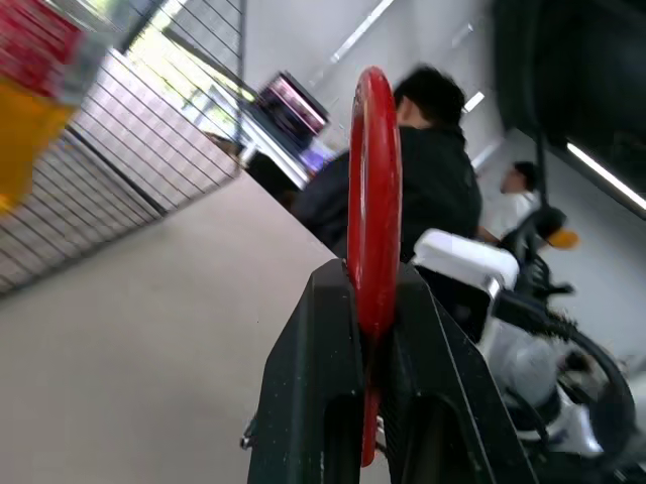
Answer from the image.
<question>The spot at (371, 136) is how far from the camera? Report lengths in cm. Format: JSON</question>
<answer>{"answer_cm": 6.6}</answer>
<question>What is the Euclidean distance between the spot at (393, 274) and the opener near (373, 202)? Report lengths in cm. Format: JSON</question>
<answer>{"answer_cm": 1.3}</answer>
<question>I need the actual distance from the spot at (367, 186) to the spot at (414, 320), not the on-screen one. Report lengths in cm. Format: JSON</question>
<answer>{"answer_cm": 2.4}</answer>
<question>Report the depth value at the spot at (414, 320). Report lengths in cm. Format: JSON</question>
<answer>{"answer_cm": 6.7}</answer>
